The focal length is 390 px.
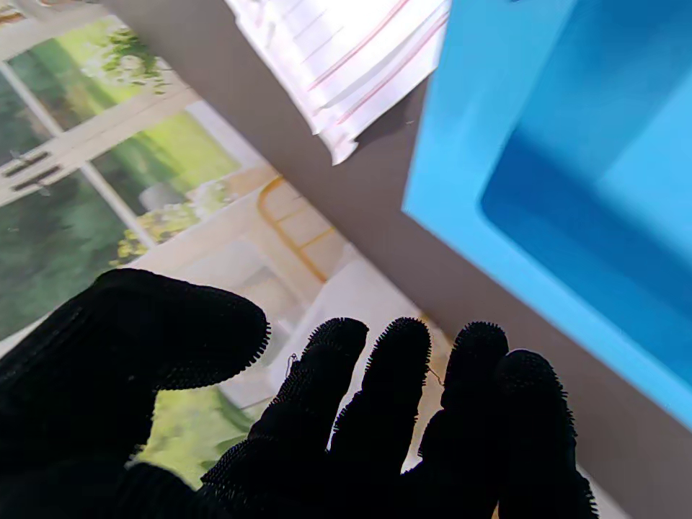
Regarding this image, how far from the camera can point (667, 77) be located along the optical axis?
0.175 meters

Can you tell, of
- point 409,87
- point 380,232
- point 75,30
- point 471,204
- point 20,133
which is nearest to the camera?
point 471,204

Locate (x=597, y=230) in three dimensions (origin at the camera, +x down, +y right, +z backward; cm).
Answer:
(-1.6, 14.2, -23.7)

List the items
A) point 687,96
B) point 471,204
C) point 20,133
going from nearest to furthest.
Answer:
point 687,96 < point 471,204 < point 20,133

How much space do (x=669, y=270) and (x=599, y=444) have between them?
272mm

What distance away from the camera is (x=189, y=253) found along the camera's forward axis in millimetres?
505

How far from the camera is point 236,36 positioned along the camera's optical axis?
433 millimetres

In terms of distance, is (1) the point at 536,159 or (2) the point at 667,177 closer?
(2) the point at 667,177

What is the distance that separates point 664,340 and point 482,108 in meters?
0.157

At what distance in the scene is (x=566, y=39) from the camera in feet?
0.637

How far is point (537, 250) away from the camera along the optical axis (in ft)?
0.739

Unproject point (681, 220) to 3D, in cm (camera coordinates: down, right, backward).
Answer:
(-1.9, 16.5, -20.8)

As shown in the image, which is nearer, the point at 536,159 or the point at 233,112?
the point at 536,159

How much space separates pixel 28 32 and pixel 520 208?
3.083 feet

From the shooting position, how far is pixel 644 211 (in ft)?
0.720

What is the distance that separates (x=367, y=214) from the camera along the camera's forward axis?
471 millimetres

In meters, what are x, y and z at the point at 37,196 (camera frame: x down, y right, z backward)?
(-0.088, -0.430, -0.518)

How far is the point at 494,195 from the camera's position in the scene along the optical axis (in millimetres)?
241

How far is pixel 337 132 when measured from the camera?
0.384 metres

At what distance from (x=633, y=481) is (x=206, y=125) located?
0.719 m

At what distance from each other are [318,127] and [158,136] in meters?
0.341

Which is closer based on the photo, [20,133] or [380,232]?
[380,232]

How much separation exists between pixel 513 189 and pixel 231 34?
364mm
